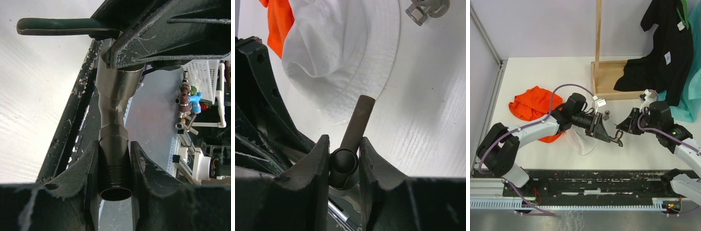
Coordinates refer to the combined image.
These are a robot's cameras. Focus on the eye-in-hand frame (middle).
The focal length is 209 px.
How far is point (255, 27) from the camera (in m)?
0.563
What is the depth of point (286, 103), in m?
0.489
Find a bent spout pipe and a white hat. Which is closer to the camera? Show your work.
Bent spout pipe: pixel (356, 122), depth: about 14.9 cm
White hat: pixel (345, 53), depth: about 30.7 cm
Depths: 14.9 < 30.7
Answer: bent spout pipe
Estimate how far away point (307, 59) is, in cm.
30.4
